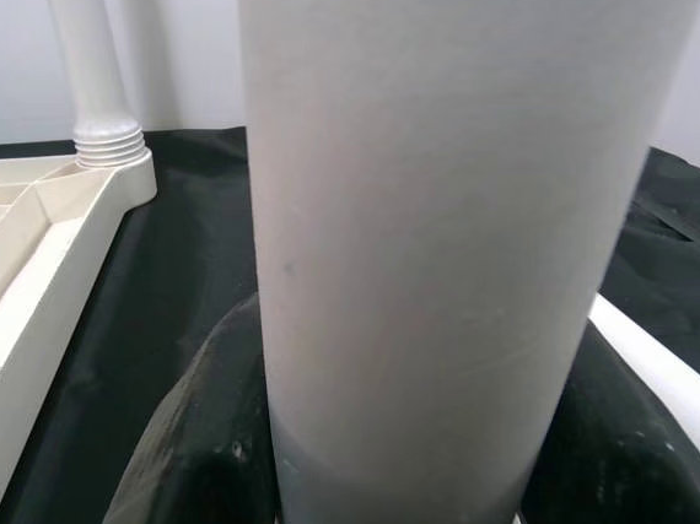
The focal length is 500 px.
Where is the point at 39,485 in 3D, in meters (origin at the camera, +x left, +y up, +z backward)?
(0.113, -0.081, -0.179)

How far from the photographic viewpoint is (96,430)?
200 mm

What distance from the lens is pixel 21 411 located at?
0.197 m

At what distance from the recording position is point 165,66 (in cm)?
43.5

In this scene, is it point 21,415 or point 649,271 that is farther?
point 649,271

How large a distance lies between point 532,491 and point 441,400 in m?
0.022

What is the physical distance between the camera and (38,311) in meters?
0.233

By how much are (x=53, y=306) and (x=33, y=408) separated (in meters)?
0.058

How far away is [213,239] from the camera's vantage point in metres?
0.332

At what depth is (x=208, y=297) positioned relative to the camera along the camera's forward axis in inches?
10.79

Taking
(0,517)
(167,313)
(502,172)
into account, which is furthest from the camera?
(167,313)

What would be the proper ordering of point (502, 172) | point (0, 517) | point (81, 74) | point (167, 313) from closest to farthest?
point (502, 172) < point (0, 517) < point (167, 313) < point (81, 74)

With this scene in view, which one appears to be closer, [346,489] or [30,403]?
[346,489]

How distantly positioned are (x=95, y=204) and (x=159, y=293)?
0.094 metres

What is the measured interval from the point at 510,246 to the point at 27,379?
223 mm

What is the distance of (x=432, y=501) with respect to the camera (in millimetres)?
58

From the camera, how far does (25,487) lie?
0.583 feet

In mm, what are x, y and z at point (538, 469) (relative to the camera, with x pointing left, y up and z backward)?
(-24, -26, -63)

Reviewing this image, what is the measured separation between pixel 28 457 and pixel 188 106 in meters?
0.346

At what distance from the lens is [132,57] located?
1.409 feet

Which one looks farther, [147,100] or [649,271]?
[147,100]

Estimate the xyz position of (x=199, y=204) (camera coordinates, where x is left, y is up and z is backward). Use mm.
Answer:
(116, 45, -378)

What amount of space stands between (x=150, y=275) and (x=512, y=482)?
27.2 centimetres
